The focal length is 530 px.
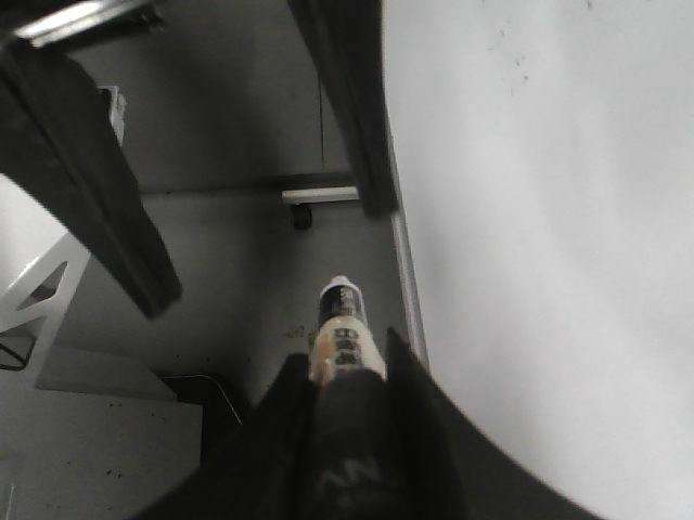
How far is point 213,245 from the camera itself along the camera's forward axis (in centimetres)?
128.5

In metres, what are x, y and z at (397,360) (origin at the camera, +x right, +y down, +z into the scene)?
(0.011, 0.022, 0.105)

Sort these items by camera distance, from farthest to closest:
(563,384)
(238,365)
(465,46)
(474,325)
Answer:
1. (238,365)
2. (465,46)
3. (474,325)
4. (563,384)

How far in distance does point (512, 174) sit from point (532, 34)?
10.3 cm

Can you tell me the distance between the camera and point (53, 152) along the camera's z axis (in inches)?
4.90

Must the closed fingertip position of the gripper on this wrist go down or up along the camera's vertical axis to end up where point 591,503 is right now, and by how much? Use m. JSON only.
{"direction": "down", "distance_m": 0.113}

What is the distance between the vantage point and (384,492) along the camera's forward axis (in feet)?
0.22

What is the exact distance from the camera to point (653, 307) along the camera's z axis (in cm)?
29.3

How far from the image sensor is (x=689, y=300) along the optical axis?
0.914 feet

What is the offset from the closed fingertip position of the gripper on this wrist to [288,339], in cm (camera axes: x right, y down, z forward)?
(-12.4, 17.4, 107.3)

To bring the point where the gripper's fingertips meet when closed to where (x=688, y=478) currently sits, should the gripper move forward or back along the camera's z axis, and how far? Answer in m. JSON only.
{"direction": "forward", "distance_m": 0.149}

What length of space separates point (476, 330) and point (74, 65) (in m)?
0.33

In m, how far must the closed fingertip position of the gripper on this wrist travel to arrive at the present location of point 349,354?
0.01

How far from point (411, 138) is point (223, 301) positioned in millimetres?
815

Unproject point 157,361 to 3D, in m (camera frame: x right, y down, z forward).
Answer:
(-0.384, 0.236, 1.110)

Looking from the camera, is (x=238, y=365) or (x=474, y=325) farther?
(x=238, y=365)

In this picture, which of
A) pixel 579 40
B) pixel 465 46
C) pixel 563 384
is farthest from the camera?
pixel 465 46

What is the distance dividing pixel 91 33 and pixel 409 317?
37.7cm

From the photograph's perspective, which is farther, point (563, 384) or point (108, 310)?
point (108, 310)

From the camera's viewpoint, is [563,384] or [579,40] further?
[579,40]

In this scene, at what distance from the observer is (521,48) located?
1.316ft

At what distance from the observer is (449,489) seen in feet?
0.21

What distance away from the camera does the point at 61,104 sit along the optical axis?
5.01 inches

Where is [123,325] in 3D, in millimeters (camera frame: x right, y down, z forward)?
(-467, 165, 1138)

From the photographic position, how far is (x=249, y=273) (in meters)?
1.26

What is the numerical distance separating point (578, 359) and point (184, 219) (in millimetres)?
1131

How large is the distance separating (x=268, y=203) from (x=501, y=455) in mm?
1294
